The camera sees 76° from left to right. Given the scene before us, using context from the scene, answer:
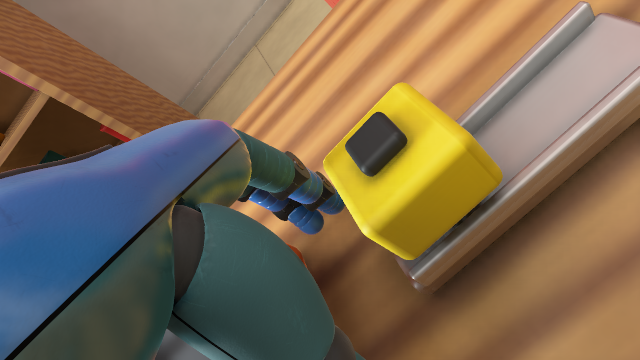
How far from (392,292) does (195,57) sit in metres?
2.670

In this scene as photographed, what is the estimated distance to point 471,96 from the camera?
0.221 m

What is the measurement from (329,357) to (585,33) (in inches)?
6.78

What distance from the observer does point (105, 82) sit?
1531 millimetres

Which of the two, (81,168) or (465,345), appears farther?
(465,345)

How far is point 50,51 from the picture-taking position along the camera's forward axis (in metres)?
1.404

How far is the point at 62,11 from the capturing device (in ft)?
7.340

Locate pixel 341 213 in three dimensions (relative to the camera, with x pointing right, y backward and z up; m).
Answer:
(0.013, -0.249, -0.020)

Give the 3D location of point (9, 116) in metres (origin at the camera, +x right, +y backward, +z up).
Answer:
(-1.263, -1.674, 0.258)

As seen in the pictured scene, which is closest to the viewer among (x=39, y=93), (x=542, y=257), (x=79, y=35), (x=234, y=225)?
(x=234, y=225)

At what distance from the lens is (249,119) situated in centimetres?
39.3

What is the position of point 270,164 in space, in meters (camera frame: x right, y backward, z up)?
(-0.019, -0.154, 0.006)

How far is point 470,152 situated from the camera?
13.4 centimetres

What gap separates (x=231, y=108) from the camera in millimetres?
2446

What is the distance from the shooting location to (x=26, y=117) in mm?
1310

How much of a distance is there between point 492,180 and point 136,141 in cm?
11.6

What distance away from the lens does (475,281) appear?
0.174m

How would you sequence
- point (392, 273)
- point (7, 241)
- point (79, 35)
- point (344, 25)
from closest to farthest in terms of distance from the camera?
point (7, 241) → point (392, 273) → point (344, 25) → point (79, 35)

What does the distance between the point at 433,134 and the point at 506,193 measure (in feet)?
0.138

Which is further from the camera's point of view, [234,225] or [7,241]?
[234,225]

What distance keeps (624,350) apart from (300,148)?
0.740 ft

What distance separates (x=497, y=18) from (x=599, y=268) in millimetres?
152

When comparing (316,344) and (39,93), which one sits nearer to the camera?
(316,344)
